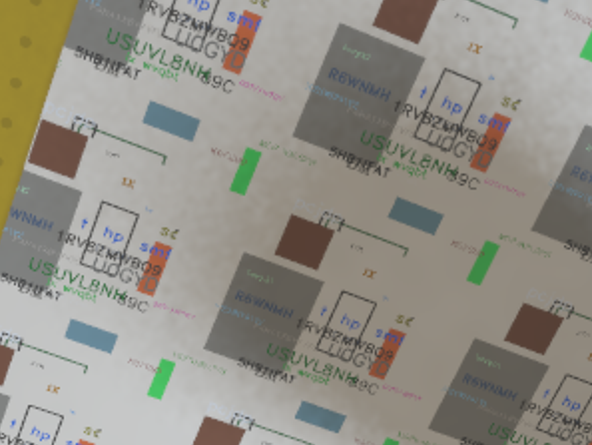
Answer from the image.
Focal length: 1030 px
distance from camera to the surface at column 503, row 166: 0.231m.
spatial distance the surface at column 108, row 30 to the surface at column 589, row 264: 0.122m.
real distance the surface at column 102, row 382 to the surface at column 423, row 386: 0.079m.
larger camera distance the surface at column 108, row 30 or the surface at column 102, row 382: The surface at column 102, row 382.
depth at the surface at column 423, row 386: 0.257m.
range to the surface at column 190, row 262: 0.247m.
estimated depth of the surface at column 541, row 352: 0.250m.
